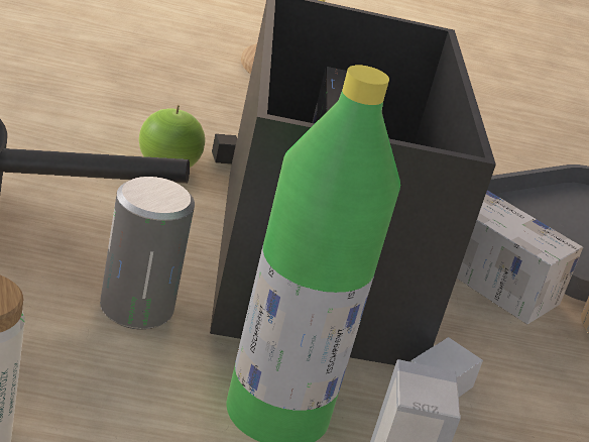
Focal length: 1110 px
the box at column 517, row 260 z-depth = 44 in
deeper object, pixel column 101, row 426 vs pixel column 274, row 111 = pixel column 274, row 111
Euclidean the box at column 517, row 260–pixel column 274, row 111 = 12 in
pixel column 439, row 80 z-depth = 45 in
